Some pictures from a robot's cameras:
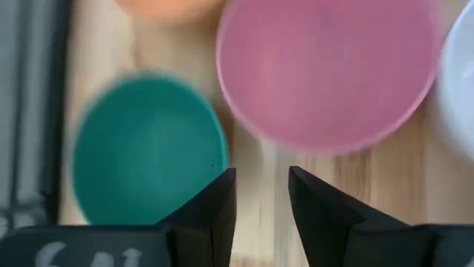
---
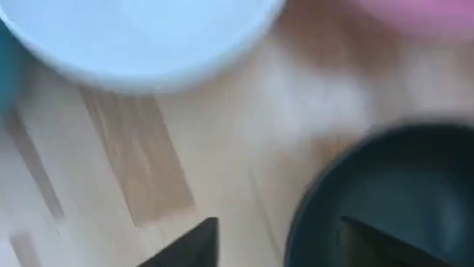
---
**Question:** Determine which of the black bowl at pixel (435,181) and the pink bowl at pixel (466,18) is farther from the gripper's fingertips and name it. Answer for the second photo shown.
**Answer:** black bowl

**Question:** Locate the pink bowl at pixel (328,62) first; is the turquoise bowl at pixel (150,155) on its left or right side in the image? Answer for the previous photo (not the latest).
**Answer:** left

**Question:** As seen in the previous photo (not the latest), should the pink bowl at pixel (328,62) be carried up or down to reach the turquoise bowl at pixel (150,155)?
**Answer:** down

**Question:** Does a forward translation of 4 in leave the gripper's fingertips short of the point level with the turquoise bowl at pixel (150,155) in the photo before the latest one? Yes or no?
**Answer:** yes

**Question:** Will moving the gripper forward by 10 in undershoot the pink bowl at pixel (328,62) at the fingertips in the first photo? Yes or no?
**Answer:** no

